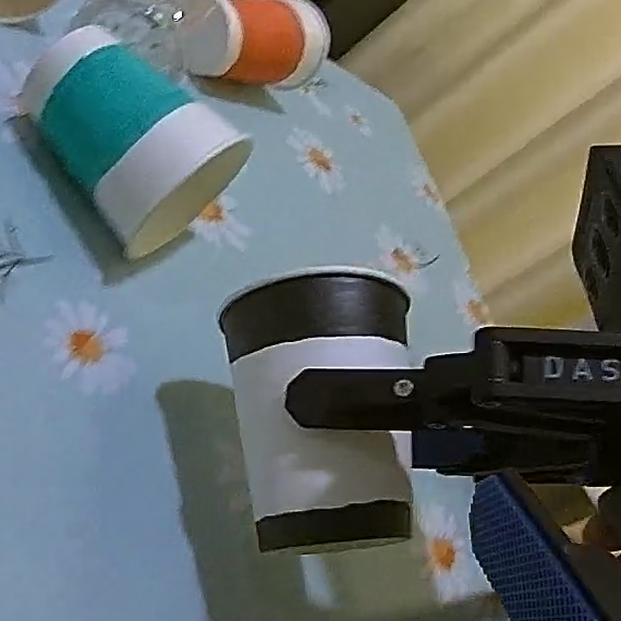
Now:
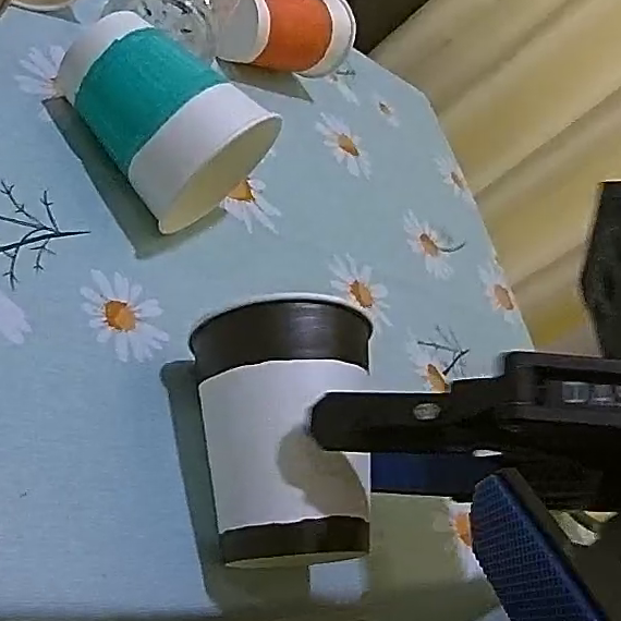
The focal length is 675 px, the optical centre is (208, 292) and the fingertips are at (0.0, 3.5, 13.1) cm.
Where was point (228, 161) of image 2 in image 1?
[198, 184]
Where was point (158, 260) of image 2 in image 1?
[125, 287]
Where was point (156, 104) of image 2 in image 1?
[123, 124]
